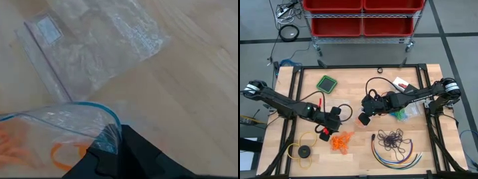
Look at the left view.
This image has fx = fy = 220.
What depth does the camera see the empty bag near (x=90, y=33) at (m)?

0.305m

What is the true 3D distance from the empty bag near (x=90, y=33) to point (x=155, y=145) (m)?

0.173m

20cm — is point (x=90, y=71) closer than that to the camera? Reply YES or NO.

NO

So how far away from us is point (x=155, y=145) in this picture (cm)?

24.6cm

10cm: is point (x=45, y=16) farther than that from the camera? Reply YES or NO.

YES

